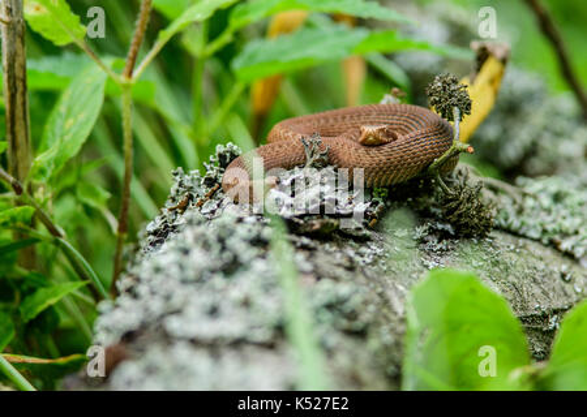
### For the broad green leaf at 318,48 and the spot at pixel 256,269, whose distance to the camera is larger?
Looks like the broad green leaf at 318,48.

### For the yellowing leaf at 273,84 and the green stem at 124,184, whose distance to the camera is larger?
Looks like the yellowing leaf.

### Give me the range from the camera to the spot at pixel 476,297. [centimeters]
It's about 32.5 cm away.

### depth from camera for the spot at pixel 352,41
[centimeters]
About 52.5 cm from the camera.

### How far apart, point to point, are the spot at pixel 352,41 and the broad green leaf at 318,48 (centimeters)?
Somewhere around 2.1 cm.

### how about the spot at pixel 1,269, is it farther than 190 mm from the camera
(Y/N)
Y

